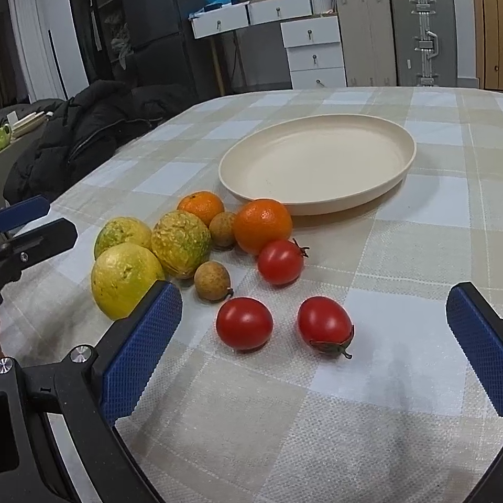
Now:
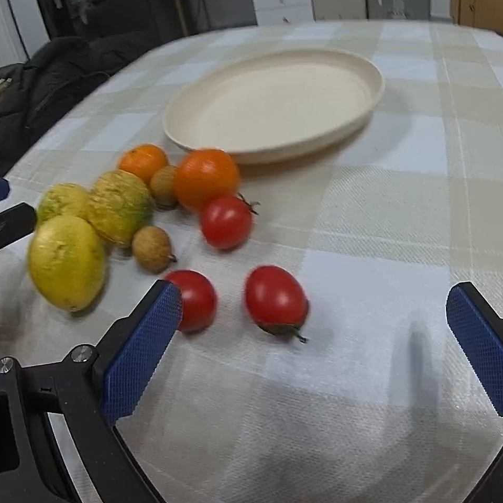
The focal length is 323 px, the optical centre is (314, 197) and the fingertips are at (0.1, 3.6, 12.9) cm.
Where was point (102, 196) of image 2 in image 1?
[169, 231]
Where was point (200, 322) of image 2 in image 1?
[256, 342]
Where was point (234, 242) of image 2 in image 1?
[288, 280]
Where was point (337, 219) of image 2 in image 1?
[375, 264]
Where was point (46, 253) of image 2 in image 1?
[116, 273]
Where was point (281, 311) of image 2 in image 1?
[330, 333]
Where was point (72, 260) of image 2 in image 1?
[139, 282]
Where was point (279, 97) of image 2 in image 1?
[322, 158]
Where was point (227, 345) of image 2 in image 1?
[279, 363]
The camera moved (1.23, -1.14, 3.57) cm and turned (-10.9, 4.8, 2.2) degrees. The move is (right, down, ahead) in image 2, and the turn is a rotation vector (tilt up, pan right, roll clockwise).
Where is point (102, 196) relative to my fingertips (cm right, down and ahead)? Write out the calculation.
In image 1: (169, 231)
Lens distortion: too large to triangulate
Estimated depth ≈ 18.1 cm
Right of the camera ≈ -14.1 cm
Down from the camera ≈ -0.1 cm
Offset = (right, down, depth) - fingertips = (-14.1, -0.1, 18.1) - (0.1, 3.6, 12.9) = (-14.2, -3.7, 5.2) cm
Between the fingers? no
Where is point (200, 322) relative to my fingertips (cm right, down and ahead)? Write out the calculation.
In image 1: (256, 342)
Lens distortion: large, but it has little effect on this depth
Without the rotation = (256, 342) rotated by (10.9, -4.8, -2.2) degrees = (236, 277)
Shift in y = 277 - 322 = -45 px
Pixels from centre = 277 - 197 = 80 px
Depth = (focal length × move down - pixels from centre × move ahead) / shift = (323 × (-1.14) - 80 × 3.57) / (-45) = (-368.22 - 285.6) / (-45) = -653.82 / (-45) = 14.5 cm
Right of the camera ≈ -5.7 cm
Down from the camera ≈ 6.3 cm
Offset = (right, down, depth) - fingertips = (-5.7, 6.3, 14.5) - (0.1, 3.6, 12.9) = (-5.8, 2.7, 1.6) cm
Between the fingers? no
